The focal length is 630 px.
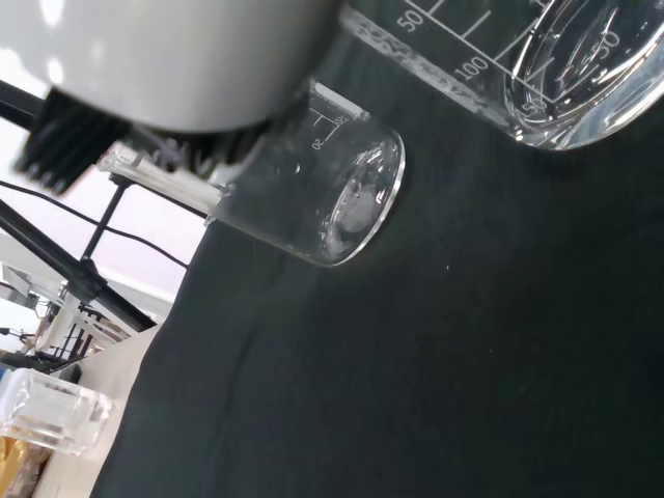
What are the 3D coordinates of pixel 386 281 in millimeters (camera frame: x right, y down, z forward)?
(17, 10, 209)

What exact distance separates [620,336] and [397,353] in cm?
7.5

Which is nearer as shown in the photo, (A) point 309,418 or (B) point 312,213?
(A) point 309,418

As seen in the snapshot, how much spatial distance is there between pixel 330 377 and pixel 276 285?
10.1cm

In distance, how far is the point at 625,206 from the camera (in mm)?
130

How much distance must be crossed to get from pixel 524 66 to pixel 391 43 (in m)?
0.029

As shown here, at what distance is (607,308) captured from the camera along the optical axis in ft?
0.404

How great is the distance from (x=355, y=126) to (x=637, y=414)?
17.2 centimetres

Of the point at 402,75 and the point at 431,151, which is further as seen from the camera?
the point at 402,75

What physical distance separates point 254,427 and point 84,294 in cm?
45.9

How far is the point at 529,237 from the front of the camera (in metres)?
0.153

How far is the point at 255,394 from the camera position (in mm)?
268

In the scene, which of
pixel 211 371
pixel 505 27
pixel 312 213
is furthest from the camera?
pixel 211 371

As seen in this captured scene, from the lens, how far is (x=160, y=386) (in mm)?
427

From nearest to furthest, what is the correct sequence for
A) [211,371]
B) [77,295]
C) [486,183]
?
[486,183]
[211,371]
[77,295]

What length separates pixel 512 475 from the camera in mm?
126

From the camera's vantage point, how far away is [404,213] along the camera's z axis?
0.720ft

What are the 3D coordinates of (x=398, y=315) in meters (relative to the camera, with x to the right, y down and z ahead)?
(0.019, 0.020, 0.191)

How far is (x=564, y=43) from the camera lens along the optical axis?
129 millimetres

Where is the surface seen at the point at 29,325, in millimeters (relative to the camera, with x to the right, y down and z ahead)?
(-2044, 501, 4291)

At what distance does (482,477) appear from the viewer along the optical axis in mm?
133

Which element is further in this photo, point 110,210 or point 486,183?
point 110,210

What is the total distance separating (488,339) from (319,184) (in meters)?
0.140
